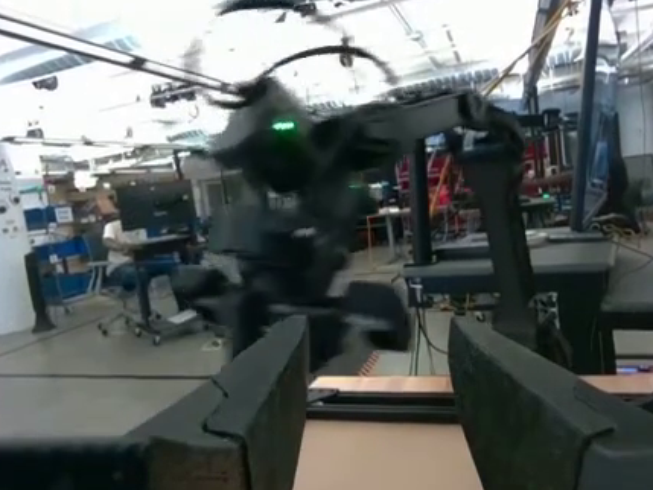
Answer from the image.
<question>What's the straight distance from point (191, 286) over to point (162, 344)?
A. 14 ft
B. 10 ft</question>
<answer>A</answer>
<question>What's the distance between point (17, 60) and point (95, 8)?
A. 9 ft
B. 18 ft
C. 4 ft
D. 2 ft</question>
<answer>C</answer>
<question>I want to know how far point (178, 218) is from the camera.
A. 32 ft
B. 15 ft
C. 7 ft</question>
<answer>B</answer>
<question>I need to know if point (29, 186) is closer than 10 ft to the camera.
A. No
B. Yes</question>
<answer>A</answer>
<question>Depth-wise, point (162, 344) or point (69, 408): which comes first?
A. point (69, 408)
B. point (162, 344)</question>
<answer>A</answer>
